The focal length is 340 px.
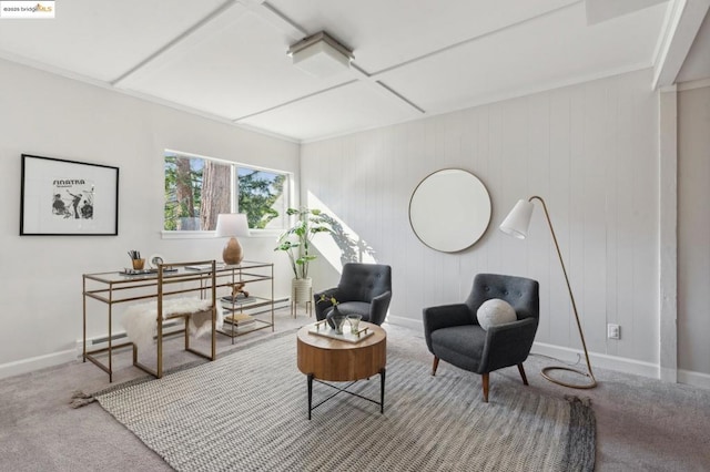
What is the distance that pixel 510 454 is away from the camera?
71.4 inches

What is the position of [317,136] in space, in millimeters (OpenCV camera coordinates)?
(-550, -1468, 5027)

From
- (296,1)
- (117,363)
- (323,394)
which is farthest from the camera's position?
(117,363)

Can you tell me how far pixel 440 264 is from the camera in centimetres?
392

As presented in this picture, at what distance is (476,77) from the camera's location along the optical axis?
307 centimetres

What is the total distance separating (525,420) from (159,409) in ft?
7.73

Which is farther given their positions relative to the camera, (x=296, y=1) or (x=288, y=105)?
(x=288, y=105)

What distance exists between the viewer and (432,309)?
2.81 meters

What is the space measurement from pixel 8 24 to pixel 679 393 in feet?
17.8

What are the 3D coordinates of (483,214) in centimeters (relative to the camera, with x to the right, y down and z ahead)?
(136, -23, 360)

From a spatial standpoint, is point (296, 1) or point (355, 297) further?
point (355, 297)

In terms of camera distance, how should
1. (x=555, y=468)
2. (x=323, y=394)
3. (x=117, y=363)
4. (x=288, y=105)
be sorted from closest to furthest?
(x=555, y=468) < (x=323, y=394) < (x=117, y=363) < (x=288, y=105)

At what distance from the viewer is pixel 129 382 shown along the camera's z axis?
8.46 ft

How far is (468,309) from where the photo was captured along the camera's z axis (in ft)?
9.78

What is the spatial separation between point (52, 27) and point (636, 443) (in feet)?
14.8

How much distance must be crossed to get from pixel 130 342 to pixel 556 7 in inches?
162

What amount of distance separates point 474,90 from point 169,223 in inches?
139

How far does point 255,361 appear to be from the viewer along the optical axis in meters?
3.05

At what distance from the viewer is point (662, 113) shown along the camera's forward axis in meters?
2.74

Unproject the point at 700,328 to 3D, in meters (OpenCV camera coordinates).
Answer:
(2.71, 0.73, 2.66)

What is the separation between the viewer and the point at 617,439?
1.96 meters

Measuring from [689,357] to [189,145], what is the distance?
512 cm
